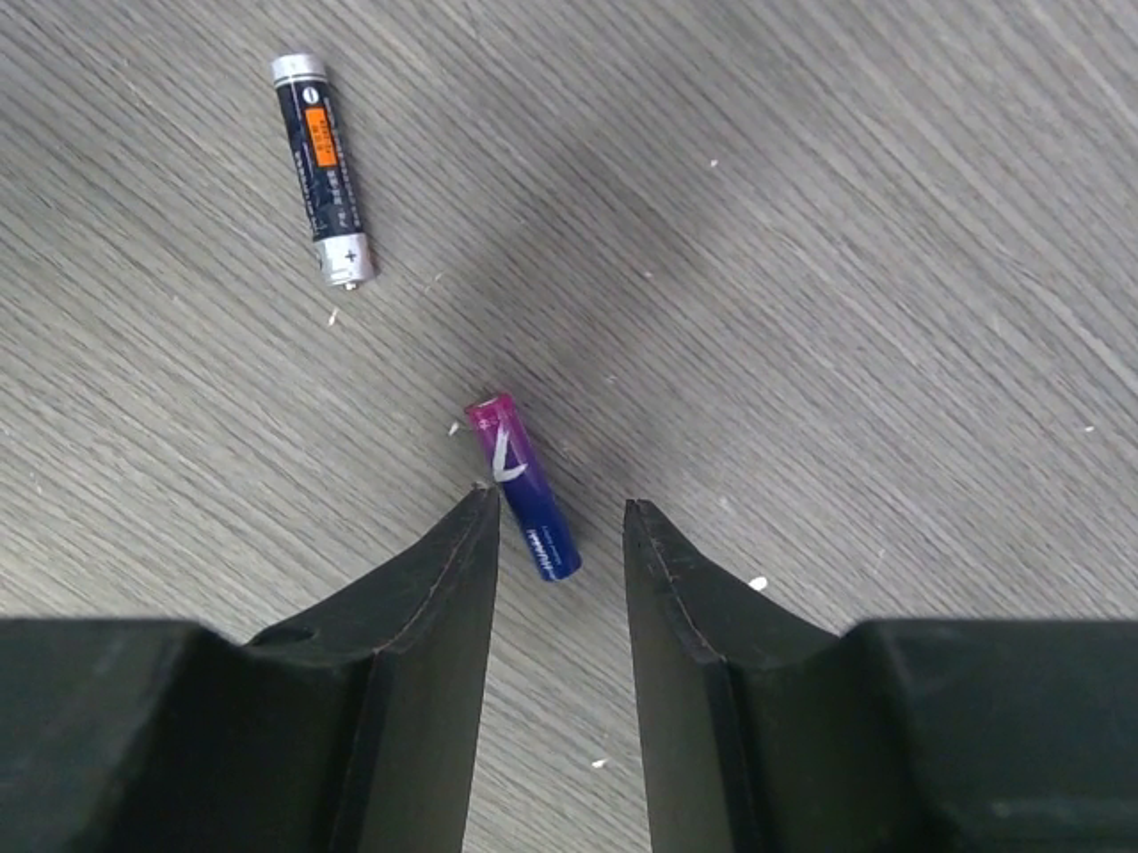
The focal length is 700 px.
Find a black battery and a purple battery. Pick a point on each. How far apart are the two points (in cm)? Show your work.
Black battery: at (320, 166), depth ≈ 13.0 cm
Purple battery: at (521, 480), depth ≈ 14.9 cm
Offset in the image plane ≈ 7.1 cm
Depth offset = 14.9 - 13.0 = 1.9 cm
Distance = sqrt(offset in the image plane^2 + depth offset^2) = sqrt(7.1^2 + 1.9^2) = 7.3 cm
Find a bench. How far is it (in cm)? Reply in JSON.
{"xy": [889, 267], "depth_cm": 14.7}
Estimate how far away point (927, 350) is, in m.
0.152
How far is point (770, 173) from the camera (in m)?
0.142
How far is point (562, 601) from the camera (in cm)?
16.5
